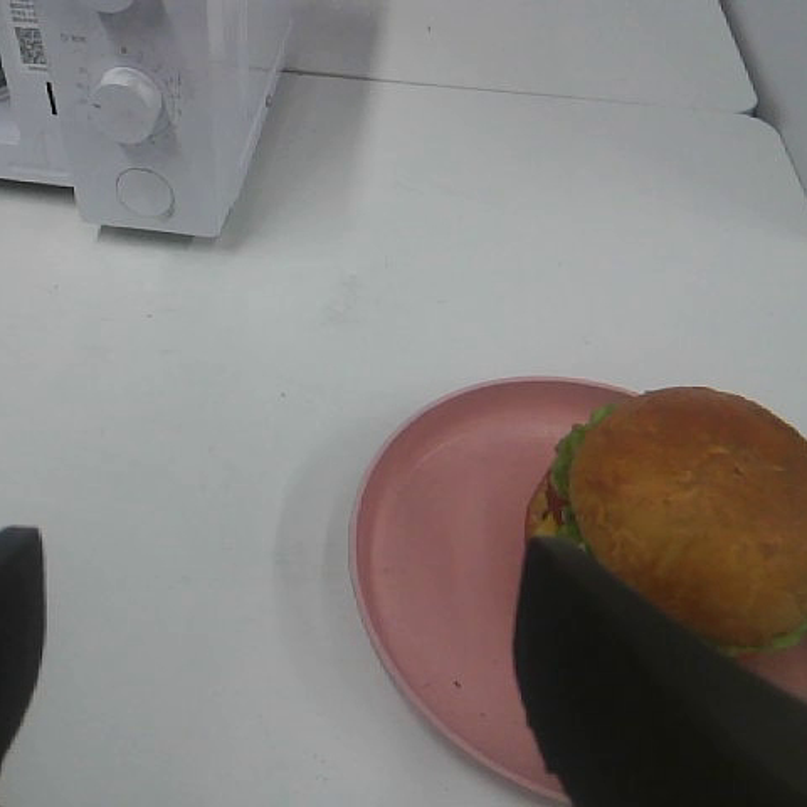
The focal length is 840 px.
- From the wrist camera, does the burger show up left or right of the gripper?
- Right
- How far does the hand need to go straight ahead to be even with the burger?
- 168 mm
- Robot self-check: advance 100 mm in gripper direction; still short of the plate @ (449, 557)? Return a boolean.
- True
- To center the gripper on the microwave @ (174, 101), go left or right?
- Left
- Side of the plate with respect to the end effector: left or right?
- Right
